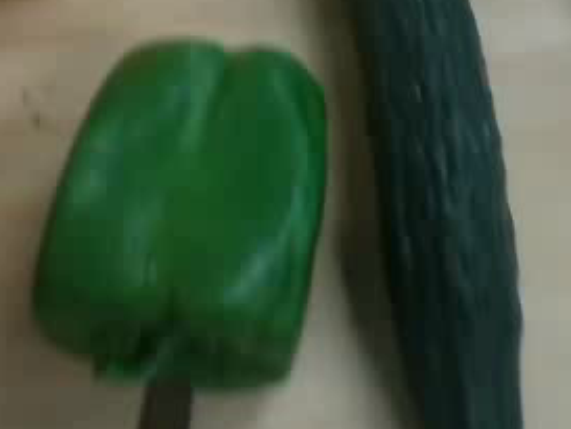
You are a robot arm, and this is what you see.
(1) camera to the spot at pixel 38,80 distance pls
Measure in centimetres.
Solution: 35.7
(2) camera to the spot at pixel 551,411 distance pls
Measure in centimetres.
Solution: 33.4
(3) camera to the spot at pixel 530,97 distance pls
Measure in centimetres.
Solution: 36.3
(4) camera to the spot at pixel 298,68 distance pls
Measure in centimetres.
Solution: 30.6
(5) camera to the spot at pixel 312,30 distance pls
Measure in centimetres.
Solution: 36.6
